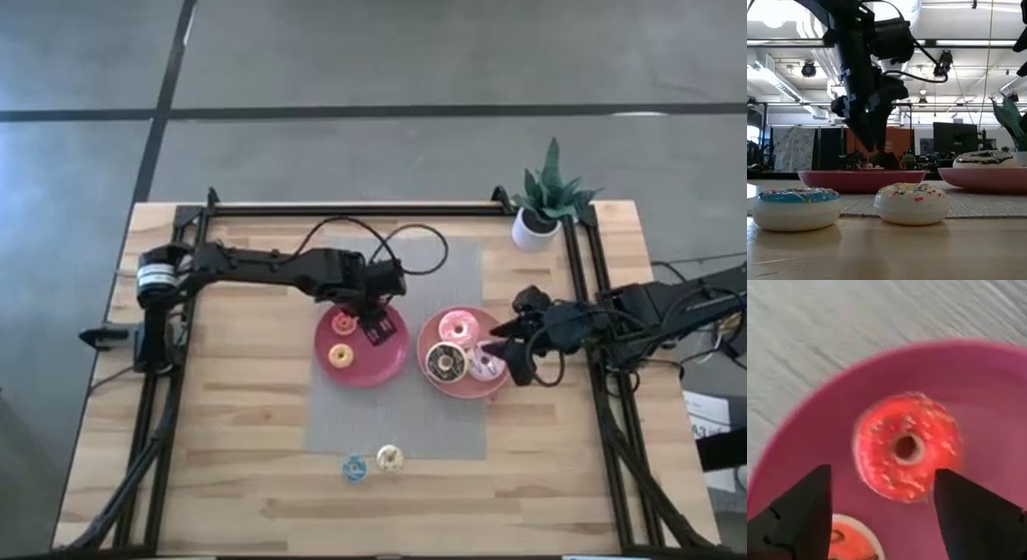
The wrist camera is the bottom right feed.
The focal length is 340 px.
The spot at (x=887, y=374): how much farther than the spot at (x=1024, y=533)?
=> 9.5 cm
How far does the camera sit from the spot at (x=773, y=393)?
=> 18.1 cm
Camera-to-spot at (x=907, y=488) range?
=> 16.4 cm
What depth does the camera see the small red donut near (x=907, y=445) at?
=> 16.7 cm
